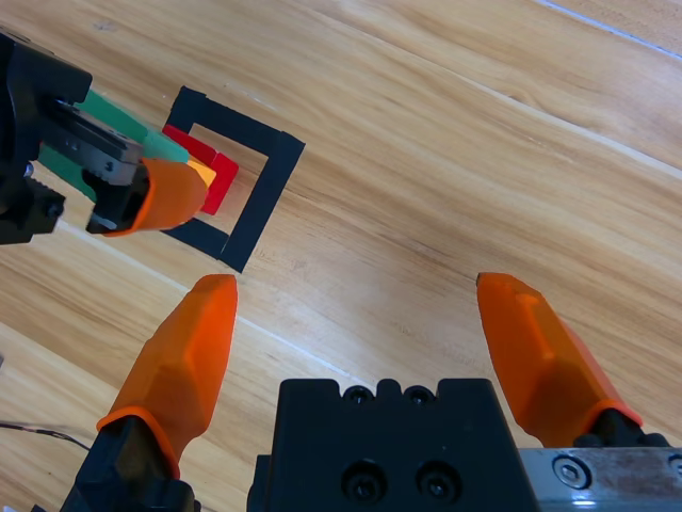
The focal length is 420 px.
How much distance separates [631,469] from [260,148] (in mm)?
277

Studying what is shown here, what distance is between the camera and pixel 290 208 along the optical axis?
295 millimetres

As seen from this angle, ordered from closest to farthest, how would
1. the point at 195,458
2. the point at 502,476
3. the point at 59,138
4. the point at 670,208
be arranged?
the point at 502,476 → the point at 59,138 → the point at 670,208 → the point at 195,458

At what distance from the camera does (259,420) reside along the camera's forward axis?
29.6cm

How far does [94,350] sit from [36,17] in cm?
25.7

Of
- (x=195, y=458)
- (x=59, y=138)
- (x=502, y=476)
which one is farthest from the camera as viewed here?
(x=195, y=458)

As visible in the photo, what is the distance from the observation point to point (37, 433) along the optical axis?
1.025ft

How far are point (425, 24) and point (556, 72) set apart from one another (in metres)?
0.094

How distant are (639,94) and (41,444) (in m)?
0.491

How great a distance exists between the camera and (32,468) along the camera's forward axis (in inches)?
12.30

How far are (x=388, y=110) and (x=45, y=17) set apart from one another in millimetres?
272

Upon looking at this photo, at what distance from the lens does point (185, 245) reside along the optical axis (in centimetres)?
30.2

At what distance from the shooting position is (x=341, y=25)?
292 mm

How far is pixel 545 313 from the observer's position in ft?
0.363

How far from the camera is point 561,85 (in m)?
0.276

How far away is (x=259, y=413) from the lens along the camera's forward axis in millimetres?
296

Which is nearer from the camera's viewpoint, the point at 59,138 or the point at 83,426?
the point at 59,138

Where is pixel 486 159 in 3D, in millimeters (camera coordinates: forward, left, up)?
(281, -98, 71)

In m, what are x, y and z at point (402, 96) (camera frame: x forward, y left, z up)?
(0.287, -0.042, 0.116)

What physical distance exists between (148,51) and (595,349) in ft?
1.242

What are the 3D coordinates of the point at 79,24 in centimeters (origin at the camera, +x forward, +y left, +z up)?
(31.3, 19.8, 18.2)

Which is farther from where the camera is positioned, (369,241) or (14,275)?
(14,275)
